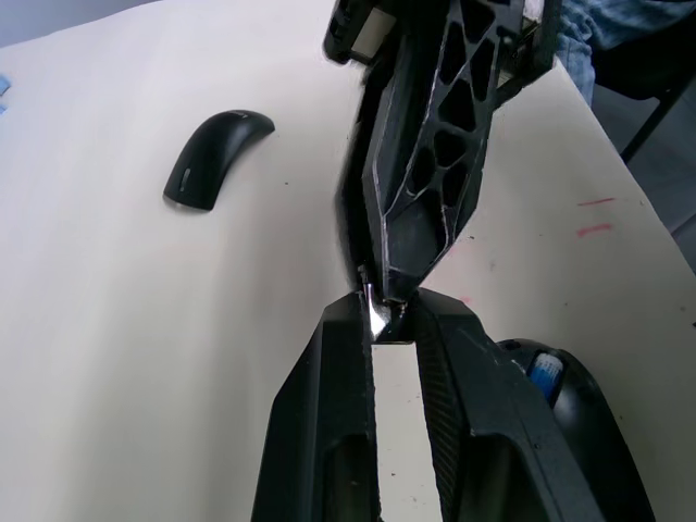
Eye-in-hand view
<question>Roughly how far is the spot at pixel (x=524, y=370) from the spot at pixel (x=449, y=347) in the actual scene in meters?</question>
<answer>0.145</answer>
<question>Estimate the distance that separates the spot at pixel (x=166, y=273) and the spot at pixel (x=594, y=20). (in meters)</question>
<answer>0.884</answer>
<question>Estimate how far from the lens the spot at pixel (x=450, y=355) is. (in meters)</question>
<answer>0.071</answer>
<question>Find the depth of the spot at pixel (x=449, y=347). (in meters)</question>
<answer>0.072</answer>
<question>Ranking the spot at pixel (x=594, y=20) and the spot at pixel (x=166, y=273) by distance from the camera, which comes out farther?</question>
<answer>spot at pixel (x=594, y=20)</answer>
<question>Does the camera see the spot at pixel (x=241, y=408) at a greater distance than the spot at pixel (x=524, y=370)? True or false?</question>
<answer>true</answer>
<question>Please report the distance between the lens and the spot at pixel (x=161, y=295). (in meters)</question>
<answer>0.309</answer>
